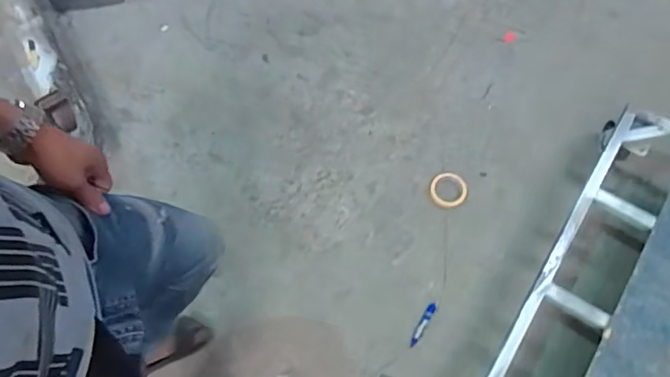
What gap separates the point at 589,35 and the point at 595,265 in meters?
0.802

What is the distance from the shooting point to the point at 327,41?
1.814 metres

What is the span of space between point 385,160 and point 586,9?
3.020 feet

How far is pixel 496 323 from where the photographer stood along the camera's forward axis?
1.353 metres

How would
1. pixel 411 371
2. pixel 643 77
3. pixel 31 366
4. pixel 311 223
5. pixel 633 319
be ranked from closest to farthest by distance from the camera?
pixel 31 366 → pixel 633 319 → pixel 411 371 → pixel 311 223 → pixel 643 77

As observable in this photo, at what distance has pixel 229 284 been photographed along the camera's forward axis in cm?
148.9

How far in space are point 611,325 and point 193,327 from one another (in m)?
1.023

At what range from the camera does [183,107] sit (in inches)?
65.99

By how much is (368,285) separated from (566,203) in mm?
612

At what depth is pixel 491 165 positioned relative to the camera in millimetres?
1585

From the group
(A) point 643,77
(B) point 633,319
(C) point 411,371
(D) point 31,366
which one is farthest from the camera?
(A) point 643,77

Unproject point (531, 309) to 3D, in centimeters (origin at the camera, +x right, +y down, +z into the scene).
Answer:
(44.8, 27.6, 118.7)

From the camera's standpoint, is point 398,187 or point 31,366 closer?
point 31,366

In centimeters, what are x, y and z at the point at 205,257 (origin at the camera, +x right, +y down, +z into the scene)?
(-21.5, 11.5, 88.8)

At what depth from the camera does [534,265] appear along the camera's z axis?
1411 millimetres

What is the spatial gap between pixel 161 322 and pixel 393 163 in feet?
2.614

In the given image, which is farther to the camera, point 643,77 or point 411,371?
point 643,77

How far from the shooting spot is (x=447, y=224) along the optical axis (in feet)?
4.945

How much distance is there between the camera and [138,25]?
1.863 m

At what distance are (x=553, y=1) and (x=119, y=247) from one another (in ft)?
5.603

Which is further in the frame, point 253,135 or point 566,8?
point 566,8

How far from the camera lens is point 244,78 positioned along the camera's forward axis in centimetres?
173.1

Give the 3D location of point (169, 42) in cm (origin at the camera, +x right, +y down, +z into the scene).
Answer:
(-55.3, -48.9, 179.1)
